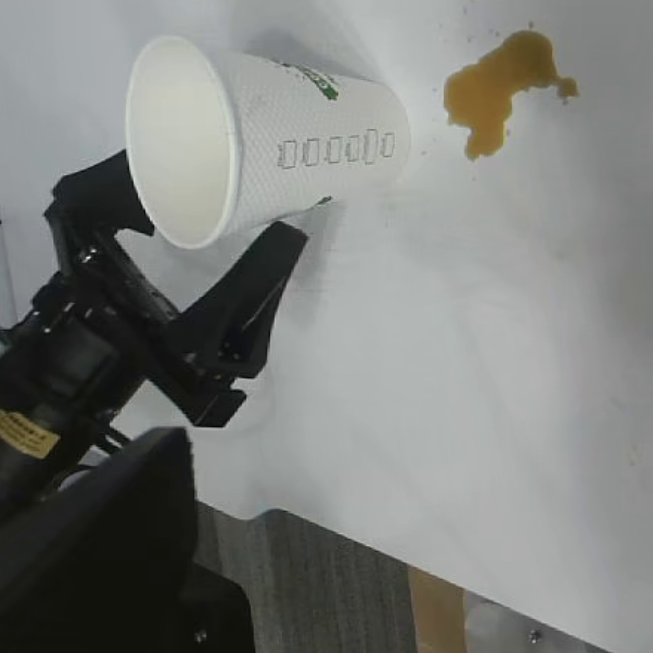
Pick the cup at x=242, y=140 as your reference: is the stain at x=480, y=91 to the left or to the right in the frame?
right
Quick check: is the cup at x=242, y=140 more than 1.3 inches wide? (yes/no)
yes
